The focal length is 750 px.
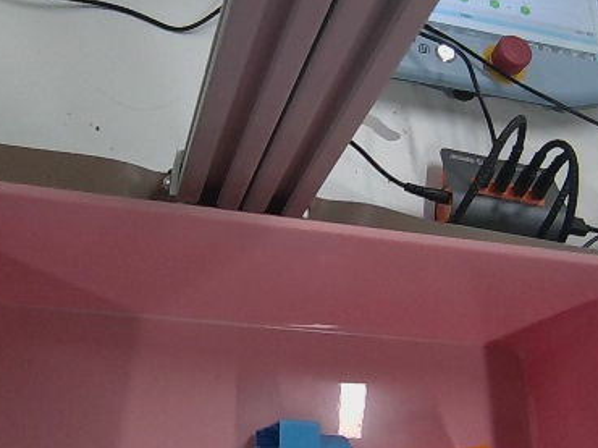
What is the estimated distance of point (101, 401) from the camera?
33.1 cm

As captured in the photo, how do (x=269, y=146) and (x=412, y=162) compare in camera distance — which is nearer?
(x=269, y=146)

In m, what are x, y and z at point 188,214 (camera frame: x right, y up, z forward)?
(-0.040, 0.003, 0.272)

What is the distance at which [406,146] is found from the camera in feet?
1.889

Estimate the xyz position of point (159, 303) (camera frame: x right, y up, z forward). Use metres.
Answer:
(-0.063, -0.036, 0.342)

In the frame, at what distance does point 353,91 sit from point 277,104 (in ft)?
0.095

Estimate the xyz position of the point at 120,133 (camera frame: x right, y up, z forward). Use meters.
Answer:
(-0.121, 0.062, 0.515)

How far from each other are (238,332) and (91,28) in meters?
0.290

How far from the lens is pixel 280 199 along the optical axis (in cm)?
35.5

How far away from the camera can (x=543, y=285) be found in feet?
1.078

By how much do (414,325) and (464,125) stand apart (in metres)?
0.273

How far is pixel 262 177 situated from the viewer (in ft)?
1.097

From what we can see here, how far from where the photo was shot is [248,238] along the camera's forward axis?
288 mm

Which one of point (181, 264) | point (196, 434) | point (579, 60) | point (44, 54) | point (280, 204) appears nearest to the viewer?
point (181, 264)

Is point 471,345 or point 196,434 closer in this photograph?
point 196,434

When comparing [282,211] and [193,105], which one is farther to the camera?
[193,105]

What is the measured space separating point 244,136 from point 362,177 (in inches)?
10.10

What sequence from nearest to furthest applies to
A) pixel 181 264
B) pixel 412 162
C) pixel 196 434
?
pixel 181 264 → pixel 196 434 → pixel 412 162

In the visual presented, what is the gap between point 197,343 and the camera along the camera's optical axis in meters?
0.354

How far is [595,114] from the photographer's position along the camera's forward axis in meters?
0.647

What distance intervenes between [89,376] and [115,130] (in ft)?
0.739

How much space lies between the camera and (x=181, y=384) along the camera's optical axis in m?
0.344

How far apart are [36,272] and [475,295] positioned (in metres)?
0.190
